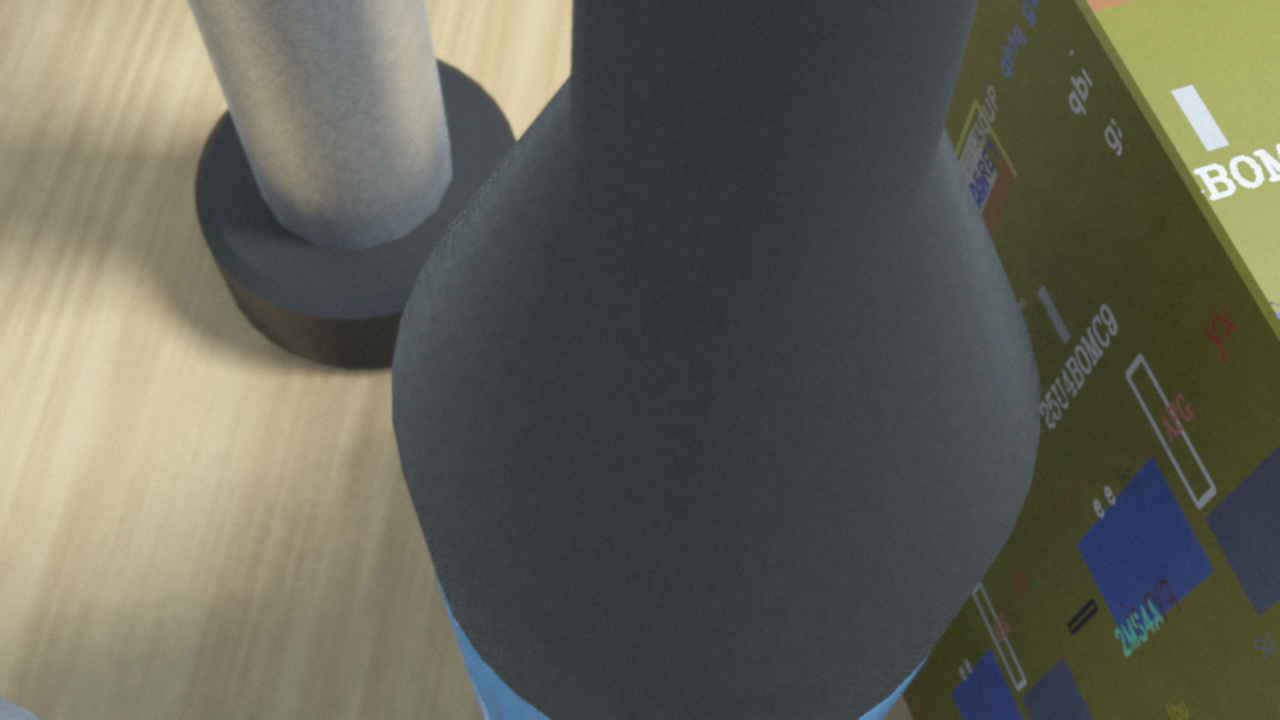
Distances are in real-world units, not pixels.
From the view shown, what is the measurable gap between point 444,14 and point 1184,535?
0.296 m

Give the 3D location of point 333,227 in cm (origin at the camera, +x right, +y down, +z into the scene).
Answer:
(-7.1, -3.1, 34.9)

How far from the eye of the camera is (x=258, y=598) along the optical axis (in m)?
0.355

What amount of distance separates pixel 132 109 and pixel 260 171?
0.319 ft

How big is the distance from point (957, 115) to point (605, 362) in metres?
0.107

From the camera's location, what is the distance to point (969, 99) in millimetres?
216

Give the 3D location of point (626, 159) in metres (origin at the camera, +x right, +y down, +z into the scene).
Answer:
(-0.001, -0.016, 0.117)

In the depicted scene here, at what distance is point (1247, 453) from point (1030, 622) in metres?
0.089

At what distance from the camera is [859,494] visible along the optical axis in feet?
0.470

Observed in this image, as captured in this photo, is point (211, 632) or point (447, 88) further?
point (447, 88)

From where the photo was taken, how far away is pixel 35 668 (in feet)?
1.137

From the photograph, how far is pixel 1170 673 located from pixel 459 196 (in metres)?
0.212

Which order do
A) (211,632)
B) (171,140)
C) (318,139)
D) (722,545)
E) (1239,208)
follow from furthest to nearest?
(171,140), (211,632), (318,139), (1239,208), (722,545)

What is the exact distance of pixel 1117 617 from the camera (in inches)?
8.67

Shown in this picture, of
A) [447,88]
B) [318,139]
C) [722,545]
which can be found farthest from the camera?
[447,88]

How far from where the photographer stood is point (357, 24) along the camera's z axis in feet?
0.948

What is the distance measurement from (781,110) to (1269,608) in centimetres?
10.9

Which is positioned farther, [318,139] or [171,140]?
[171,140]

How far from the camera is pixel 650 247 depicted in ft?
0.408

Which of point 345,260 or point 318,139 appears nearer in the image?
point 318,139

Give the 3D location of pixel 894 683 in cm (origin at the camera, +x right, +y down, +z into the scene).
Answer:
(3.2, 4.0, 18.6)

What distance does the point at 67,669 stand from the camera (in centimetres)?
34.7

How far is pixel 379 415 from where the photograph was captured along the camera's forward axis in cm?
37.6
